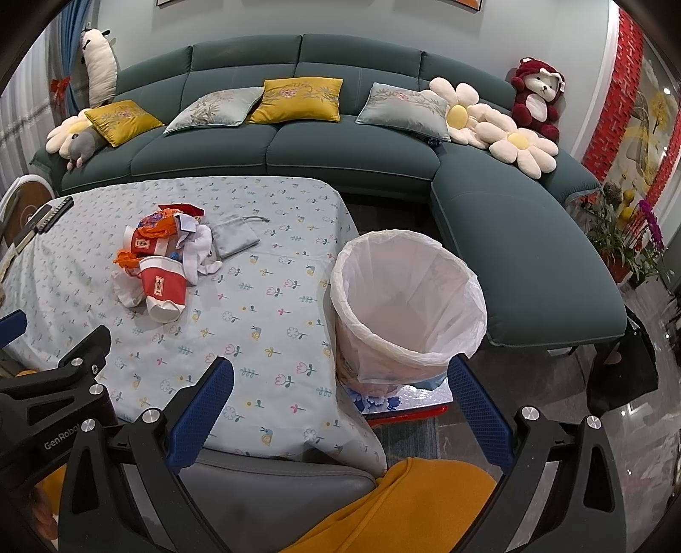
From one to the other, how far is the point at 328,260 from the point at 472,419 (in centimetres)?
37.1

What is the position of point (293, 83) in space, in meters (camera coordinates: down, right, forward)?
(-1.027, -0.250, 1.031)

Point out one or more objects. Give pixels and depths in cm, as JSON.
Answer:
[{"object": "bin", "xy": [404, 297], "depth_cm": 55.4}]

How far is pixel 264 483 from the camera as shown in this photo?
0.684ft

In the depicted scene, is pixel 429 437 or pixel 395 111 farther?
pixel 395 111

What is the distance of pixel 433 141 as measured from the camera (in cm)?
104.6

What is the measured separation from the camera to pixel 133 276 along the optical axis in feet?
1.042

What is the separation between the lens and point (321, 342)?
13.28 inches

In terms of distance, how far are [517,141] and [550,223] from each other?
27.60 inches

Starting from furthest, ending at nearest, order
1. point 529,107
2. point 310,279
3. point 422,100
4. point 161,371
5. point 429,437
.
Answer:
1. point 529,107
2. point 422,100
3. point 429,437
4. point 310,279
5. point 161,371

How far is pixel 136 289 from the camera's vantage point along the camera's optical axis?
324mm

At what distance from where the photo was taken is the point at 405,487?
204mm

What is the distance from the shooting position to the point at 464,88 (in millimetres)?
1120

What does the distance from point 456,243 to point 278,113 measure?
941mm

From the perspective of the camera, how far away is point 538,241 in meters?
0.653

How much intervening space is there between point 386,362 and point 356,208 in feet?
3.598

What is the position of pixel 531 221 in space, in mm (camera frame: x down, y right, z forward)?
(-220, 650, 715)

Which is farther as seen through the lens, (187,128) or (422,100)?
(422,100)
